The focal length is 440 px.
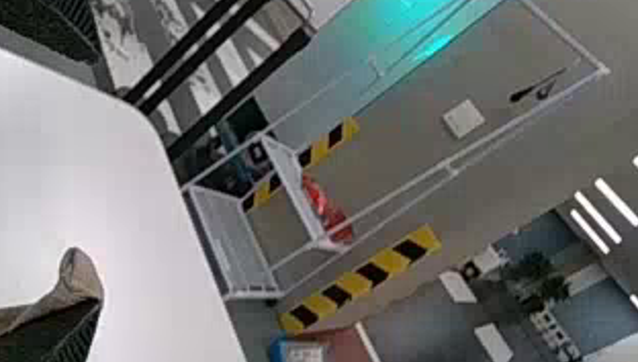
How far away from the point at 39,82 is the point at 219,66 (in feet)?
11.45

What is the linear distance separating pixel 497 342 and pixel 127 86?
6.36 meters

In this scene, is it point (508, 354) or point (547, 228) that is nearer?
point (508, 354)

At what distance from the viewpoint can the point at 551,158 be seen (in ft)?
5.54

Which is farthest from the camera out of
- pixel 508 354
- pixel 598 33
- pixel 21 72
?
pixel 508 354

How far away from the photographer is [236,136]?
252.3 cm

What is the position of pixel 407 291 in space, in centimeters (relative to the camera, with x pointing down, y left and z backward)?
(60.2, -47.7, -246.8)

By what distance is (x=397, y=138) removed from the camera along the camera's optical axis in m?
1.99

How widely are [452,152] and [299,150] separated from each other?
706mm

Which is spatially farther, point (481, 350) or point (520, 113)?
point (481, 350)

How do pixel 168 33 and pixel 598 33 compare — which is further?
pixel 168 33

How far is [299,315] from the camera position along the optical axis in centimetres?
201.6

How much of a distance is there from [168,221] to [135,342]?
0.411 feet

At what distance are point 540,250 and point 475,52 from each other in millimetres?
12385

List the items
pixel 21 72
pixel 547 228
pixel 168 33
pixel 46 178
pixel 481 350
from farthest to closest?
pixel 547 228 → pixel 481 350 → pixel 168 33 → pixel 21 72 → pixel 46 178

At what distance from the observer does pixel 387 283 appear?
2064mm

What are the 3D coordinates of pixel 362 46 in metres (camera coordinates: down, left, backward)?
(-0.659, -0.209, -2.187)

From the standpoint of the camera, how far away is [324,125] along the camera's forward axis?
7.084 feet

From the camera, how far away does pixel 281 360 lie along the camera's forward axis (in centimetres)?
176.0

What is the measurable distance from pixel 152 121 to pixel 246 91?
1.916 feet

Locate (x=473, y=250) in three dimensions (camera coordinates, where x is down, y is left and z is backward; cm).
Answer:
(35.7, -78.5, -235.2)

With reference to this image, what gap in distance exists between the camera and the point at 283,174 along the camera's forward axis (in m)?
1.82

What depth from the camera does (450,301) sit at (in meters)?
5.75
